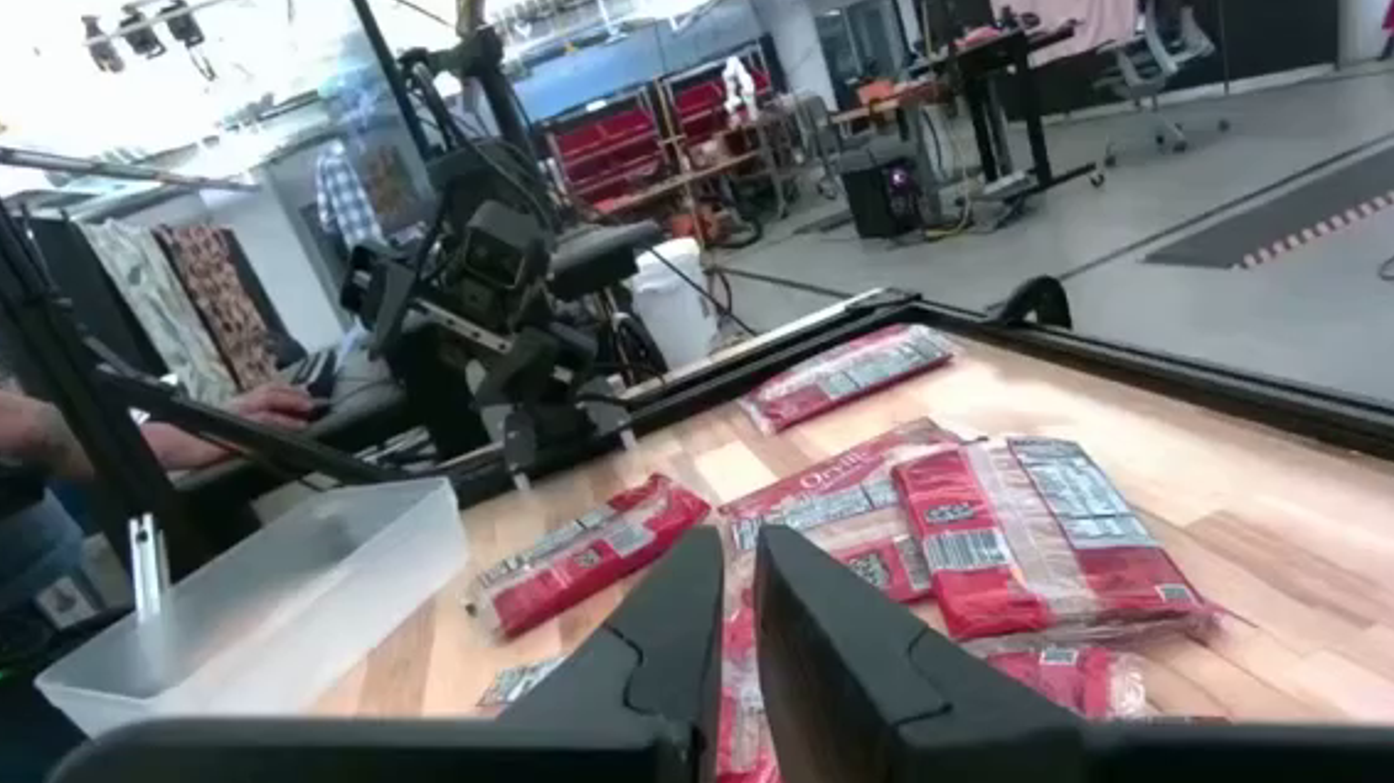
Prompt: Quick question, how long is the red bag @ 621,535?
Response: 16.2 centimeters, roughly.

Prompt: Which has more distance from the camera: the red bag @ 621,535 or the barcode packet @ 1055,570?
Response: The red bag is further.

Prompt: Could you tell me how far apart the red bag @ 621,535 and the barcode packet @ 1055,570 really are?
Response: Close to 27.1 centimeters.

